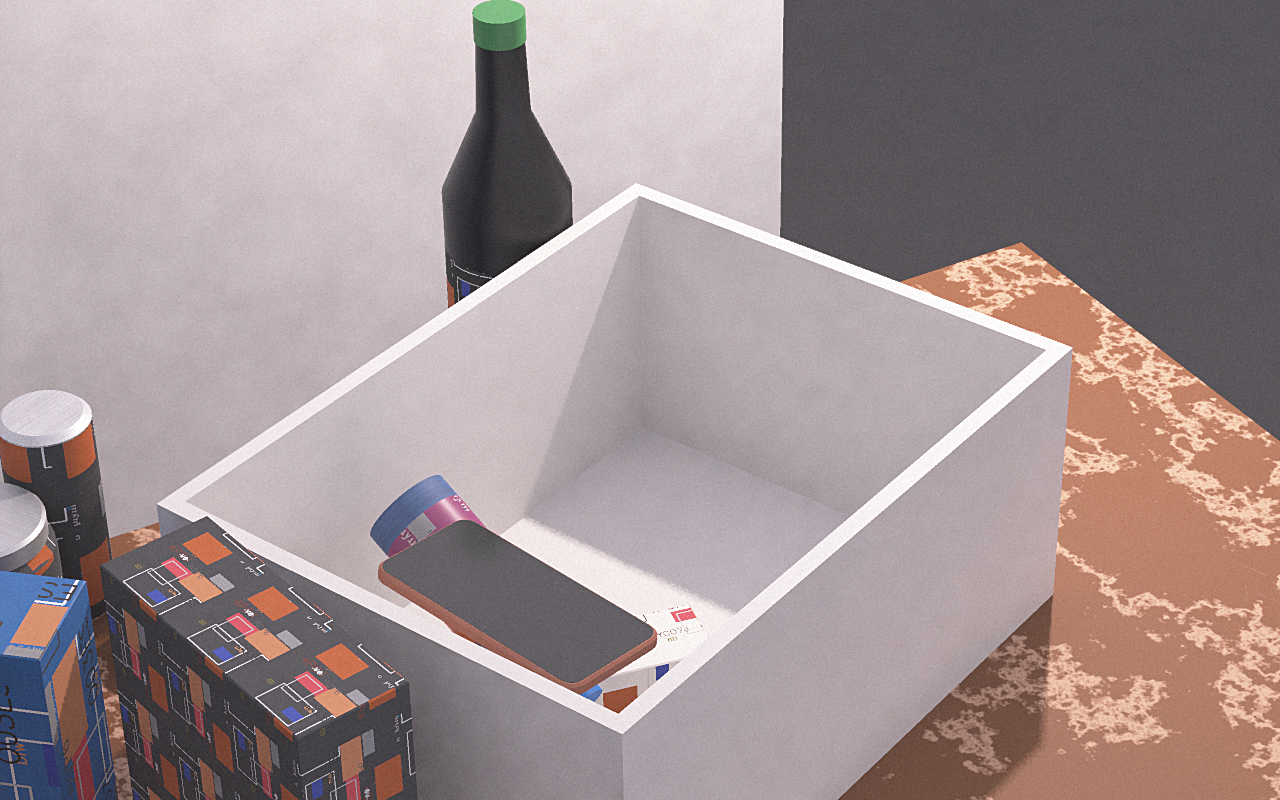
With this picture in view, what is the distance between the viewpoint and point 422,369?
5.490ft

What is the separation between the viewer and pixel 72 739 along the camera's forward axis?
1530 millimetres

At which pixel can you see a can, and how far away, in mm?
(61, 479), 1672 mm

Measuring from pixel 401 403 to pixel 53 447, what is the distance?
191mm

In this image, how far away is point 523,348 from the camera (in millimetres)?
1747

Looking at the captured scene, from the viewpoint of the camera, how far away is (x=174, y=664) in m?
1.405

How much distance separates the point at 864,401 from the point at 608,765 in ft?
1.350

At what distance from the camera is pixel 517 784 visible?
146.0 centimetres

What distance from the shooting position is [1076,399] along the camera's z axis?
1909 mm

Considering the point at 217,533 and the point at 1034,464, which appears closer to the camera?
the point at 217,533

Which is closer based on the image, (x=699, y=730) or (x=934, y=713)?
(x=699, y=730)

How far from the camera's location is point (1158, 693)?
1.672 m

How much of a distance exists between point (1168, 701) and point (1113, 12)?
244.8 cm

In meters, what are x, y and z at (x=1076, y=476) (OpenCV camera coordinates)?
(0.265, 0.046, 1.841)

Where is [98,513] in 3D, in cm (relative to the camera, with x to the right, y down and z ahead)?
(-30.4, 6.4, 170.4)

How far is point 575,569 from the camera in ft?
5.796

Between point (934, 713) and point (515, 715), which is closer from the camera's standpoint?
point (515, 715)

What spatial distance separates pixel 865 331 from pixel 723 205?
64.5 centimetres
